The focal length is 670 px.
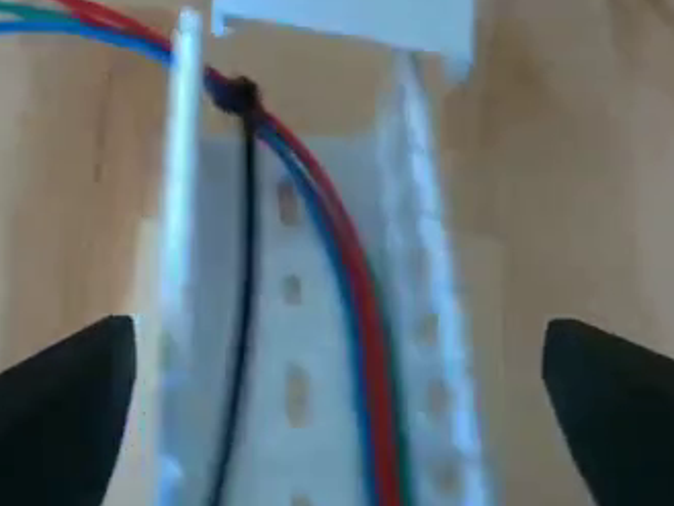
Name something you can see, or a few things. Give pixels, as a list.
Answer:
- cables [328,244]
- small black tie [230,97]

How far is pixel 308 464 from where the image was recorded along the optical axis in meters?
0.16

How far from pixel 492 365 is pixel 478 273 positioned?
0.03 metres

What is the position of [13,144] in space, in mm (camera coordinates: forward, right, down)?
(181, -93, -31)

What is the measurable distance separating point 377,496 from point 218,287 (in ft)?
0.21

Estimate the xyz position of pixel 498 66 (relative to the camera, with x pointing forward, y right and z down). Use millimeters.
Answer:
(217, 52, -60)

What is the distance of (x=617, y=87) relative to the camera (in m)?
0.22

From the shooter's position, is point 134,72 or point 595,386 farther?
point 134,72

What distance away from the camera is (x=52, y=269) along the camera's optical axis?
169 millimetres

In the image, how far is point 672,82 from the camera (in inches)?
8.88

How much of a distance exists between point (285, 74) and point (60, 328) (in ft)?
0.33

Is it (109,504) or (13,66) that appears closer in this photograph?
(109,504)

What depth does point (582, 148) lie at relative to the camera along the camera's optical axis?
21.0 cm

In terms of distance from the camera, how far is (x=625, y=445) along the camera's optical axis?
90 millimetres

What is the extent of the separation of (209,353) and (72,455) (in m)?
0.08

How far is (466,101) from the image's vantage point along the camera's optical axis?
0.21 metres

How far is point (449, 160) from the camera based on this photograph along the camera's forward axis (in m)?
0.20

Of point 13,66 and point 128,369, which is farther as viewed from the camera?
point 13,66
